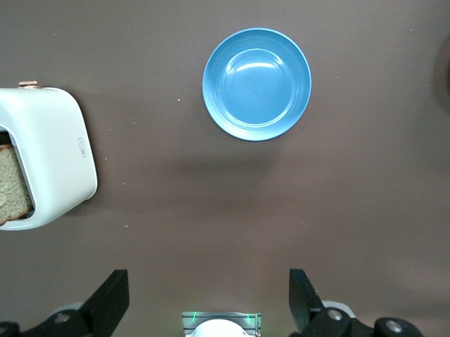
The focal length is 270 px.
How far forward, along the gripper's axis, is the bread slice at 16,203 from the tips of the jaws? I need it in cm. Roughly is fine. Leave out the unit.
25
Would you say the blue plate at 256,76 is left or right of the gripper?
right
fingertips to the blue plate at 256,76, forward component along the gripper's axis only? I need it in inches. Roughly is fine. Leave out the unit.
14
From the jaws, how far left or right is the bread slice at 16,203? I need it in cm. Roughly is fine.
left by 31
